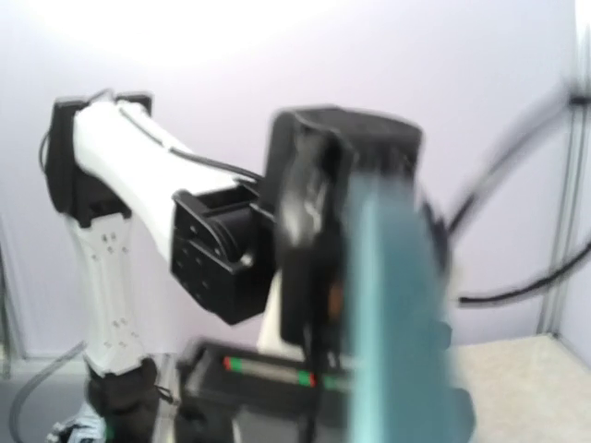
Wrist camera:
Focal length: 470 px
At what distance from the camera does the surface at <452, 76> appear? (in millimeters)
724 millimeters.
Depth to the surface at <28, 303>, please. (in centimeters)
75.6 centimeters.
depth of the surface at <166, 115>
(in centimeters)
69.3 centimeters.
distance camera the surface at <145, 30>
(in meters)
0.651 meters.
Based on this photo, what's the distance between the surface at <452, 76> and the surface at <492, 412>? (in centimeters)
53.0 centimeters.
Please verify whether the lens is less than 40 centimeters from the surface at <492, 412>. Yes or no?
No.
